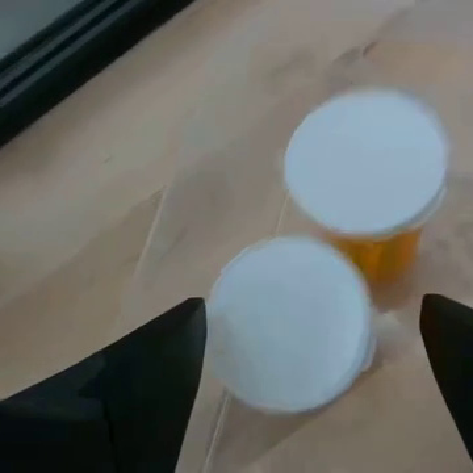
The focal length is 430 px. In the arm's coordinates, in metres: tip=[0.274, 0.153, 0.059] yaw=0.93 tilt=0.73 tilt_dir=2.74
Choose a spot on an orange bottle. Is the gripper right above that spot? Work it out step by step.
Orange bottle: pixel (288, 322)
Going straight down, the gripper lands at: (311, 315)
Offset right in the image: about -0.005 m
Offset up in the image: about -0.003 m
Image right, in the arm's axes = (cos(yaw), sin(yaw)) = (cos(0.93), sin(0.93)) = (0.598, 0.802)
Image up, in the arm's axes = (-sin(yaw), cos(yaw)) = (-0.802, 0.598)
Move = offset right * image right + offset up * image up = -0.005 * (0.598, 0.802) + (-0.003) * (-0.802, 0.598) = (-0.001, -0.006) m
Target = tip + move = (0.274, 0.153) + (-0.001, -0.006) = (0.273, 0.147) m
Distance to move = sqrt((-0.001)^2 + (-0.006)^2) = 0.006 m
Lined up (within 0.02 m)? 0.006 < 0.02, so yes
